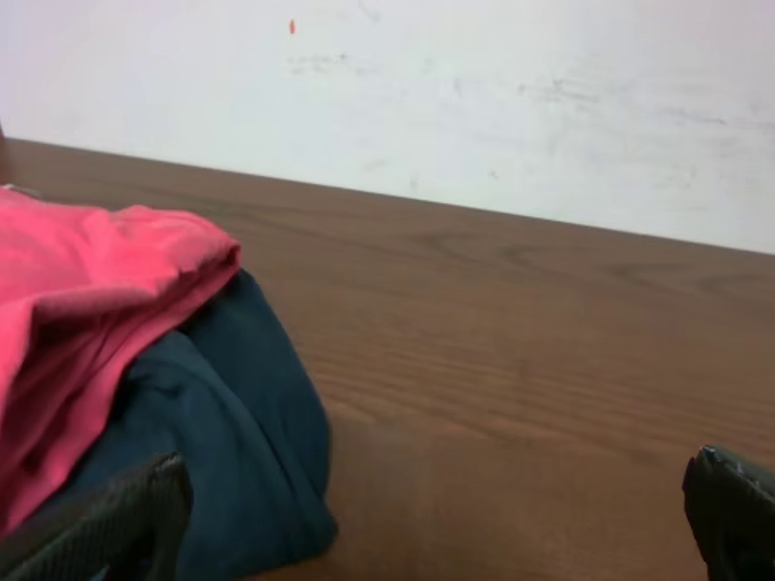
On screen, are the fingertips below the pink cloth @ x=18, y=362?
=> yes
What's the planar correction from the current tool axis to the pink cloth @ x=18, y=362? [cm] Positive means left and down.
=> (14.5, 2.9)
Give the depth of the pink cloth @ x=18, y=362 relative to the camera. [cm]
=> 17.9
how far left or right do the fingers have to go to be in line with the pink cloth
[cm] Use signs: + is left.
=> 14.5
